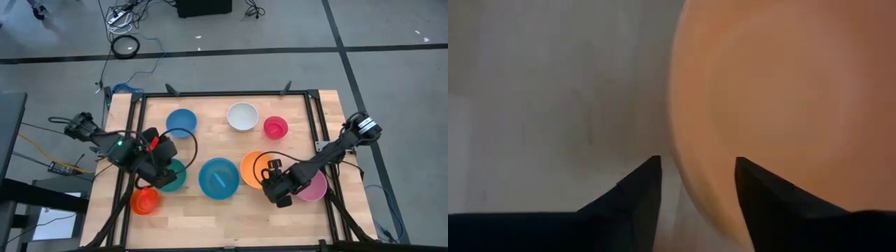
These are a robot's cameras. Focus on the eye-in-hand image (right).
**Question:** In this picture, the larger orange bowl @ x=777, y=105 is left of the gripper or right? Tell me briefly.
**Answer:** The larger orange bowl @ x=777, y=105? right.

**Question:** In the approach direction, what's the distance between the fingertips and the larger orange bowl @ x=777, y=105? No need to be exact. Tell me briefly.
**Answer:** Estimated 5 cm.

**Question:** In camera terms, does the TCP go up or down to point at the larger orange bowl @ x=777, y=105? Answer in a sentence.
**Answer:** It's up.

